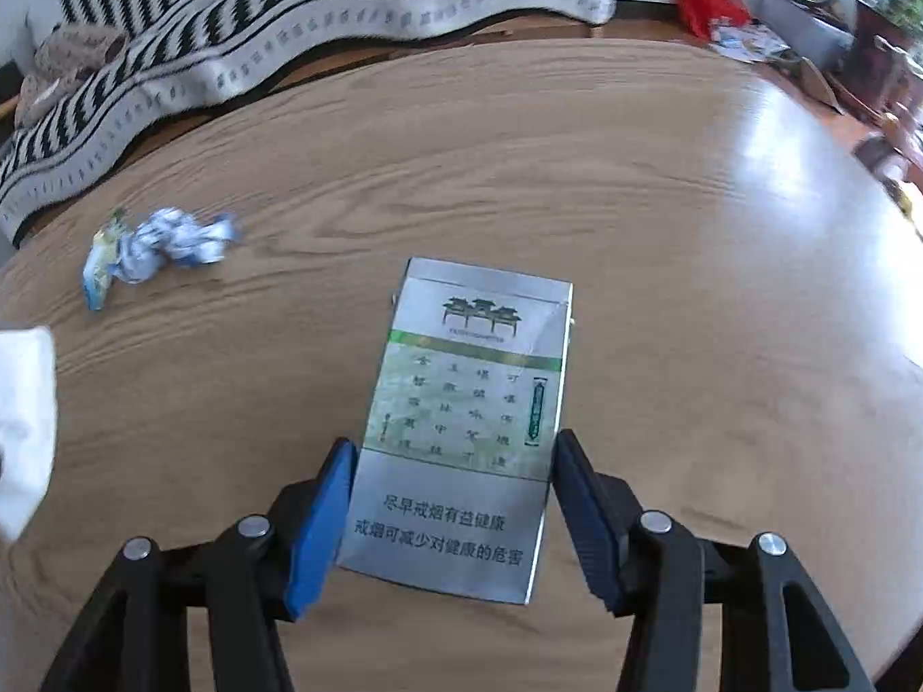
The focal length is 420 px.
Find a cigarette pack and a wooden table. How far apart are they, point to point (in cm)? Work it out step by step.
Cigarette pack: pixel (470, 428), depth ~ 11.7 cm
Wooden table: pixel (657, 238), depth ~ 19.6 cm
Offset across the image ~ 12.9 cm
Depth offset = 19.6 - 11.7 = 7.9 cm
Distance = sqrt(offset across the image**2 + depth offset**2) = sqrt(12.9**2 + 7.9**2) = 15.1 cm
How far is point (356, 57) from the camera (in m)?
0.69
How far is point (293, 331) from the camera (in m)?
0.19
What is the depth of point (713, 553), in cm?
6.9
